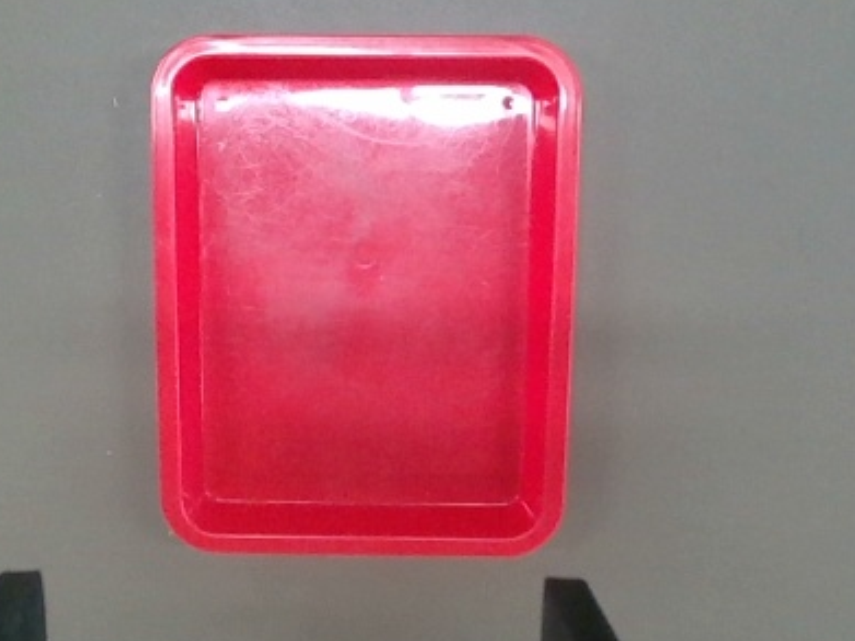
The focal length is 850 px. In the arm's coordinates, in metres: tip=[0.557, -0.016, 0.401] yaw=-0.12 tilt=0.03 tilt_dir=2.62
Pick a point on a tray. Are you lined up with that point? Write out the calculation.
Tray: pixel (364, 296)
Going straight down, the gripper lands at: (353, 314)
Offset right in the picture ≈ 0.008 m
Offset up in the picture ≈ 0.012 m
Picture right, in the arm's axes = (cos(yaw), sin(yaw)) = (cos(-0.12), sin(-0.12)) = (0.993, -0.120)
Picture up, in the arm's axes = (-sin(yaw), cos(yaw)) = (0.120, 0.993)
Move = offset right · picture right + offset up · picture up = 0.008 · (0.993, -0.120) + 0.012 · (0.120, 0.993) = (0.009, 0.011) m
Goal = tip + move = (0.557, -0.016) + (0.009, 0.011) = (0.566, -0.005) m
Length of the move = √(0.009² + 0.011²) = 0.014 m
Lined up (within 0.02 m)? 0.014 < 0.02, so yes
